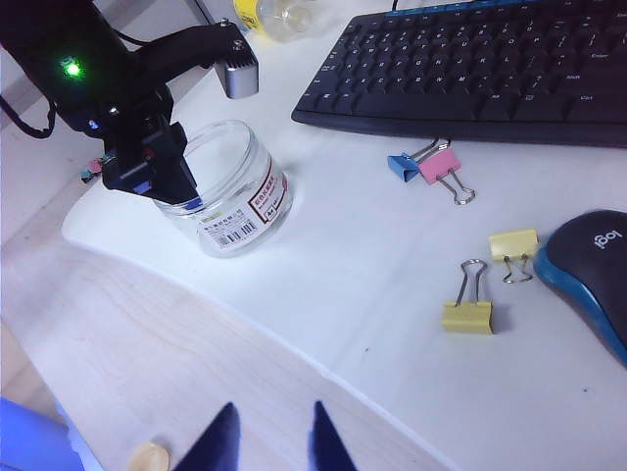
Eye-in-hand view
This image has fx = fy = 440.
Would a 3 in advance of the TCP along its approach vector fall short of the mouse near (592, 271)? yep
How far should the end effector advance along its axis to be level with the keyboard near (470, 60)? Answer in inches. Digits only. 12.3
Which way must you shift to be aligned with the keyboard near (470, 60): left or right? right
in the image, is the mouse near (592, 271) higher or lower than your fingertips higher
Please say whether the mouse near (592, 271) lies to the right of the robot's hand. yep
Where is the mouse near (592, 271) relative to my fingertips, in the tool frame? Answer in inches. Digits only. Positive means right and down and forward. (5.1, 1.5, 4.1)
